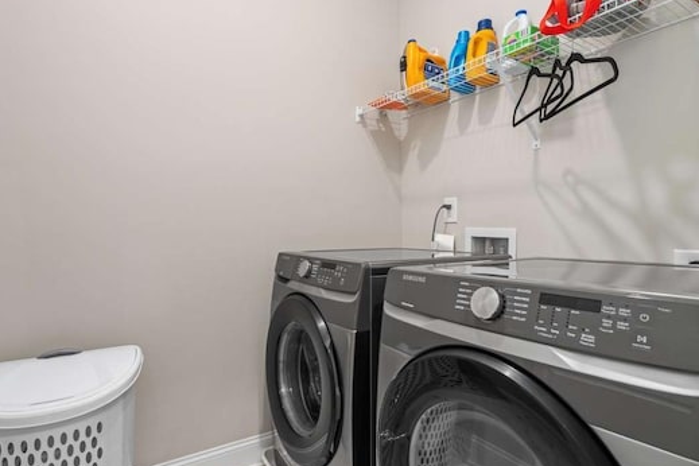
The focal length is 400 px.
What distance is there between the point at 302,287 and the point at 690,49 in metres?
1.33

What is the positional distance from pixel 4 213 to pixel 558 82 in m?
1.86

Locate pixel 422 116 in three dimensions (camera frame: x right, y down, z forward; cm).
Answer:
(36, -58, 205)

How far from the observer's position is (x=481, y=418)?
80 centimetres

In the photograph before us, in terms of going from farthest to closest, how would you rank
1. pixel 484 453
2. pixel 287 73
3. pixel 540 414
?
1. pixel 287 73
2. pixel 484 453
3. pixel 540 414

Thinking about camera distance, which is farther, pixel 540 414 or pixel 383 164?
pixel 383 164

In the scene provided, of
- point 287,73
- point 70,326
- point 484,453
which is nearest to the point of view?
point 484,453

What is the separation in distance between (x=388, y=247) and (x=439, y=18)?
112cm

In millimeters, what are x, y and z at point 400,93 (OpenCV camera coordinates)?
(221, -620, 1808)

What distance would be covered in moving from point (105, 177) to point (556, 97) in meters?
1.59

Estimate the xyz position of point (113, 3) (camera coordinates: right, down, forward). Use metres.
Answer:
(-0.86, -0.84, 1.41)

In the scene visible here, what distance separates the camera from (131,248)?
144cm

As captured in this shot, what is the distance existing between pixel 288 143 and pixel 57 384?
4.08 ft

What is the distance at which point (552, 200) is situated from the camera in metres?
1.51

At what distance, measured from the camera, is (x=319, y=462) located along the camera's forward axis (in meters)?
1.23

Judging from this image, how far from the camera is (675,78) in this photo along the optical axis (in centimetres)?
121

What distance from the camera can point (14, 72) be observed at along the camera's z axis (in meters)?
1.23

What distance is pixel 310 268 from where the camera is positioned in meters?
1.39

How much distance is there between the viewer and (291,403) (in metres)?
1.48

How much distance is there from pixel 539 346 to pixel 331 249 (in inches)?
50.3

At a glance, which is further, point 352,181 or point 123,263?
point 352,181

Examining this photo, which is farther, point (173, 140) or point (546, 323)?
point (173, 140)

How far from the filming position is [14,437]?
0.92m
